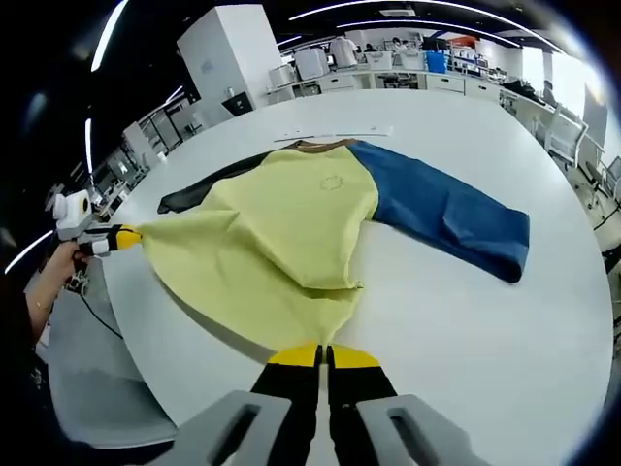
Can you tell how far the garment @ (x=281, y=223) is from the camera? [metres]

0.235

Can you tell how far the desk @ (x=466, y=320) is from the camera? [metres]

0.130

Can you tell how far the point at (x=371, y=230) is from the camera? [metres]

0.213

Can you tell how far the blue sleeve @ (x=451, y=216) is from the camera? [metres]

0.192

